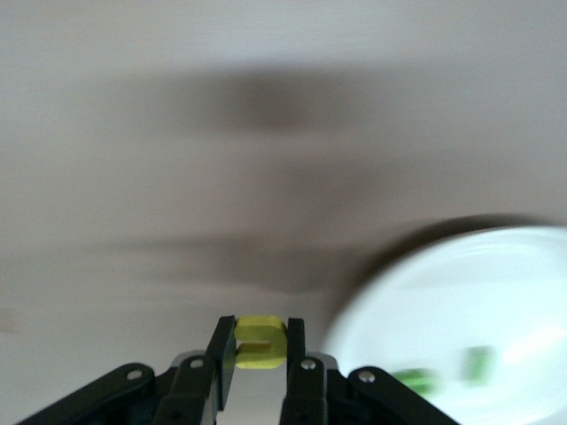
Which of pixel x=148, y=127 and pixel x=295, y=296 is the camera farther from? pixel x=295, y=296
Which of pixel x=481, y=185 and the beige plate located at x=461, y=310 is the camera farther from? beige plate located at x=461, y=310
Which of pixel x=521, y=358 and pixel x=528, y=107 is the camera farther from? pixel x=521, y=358
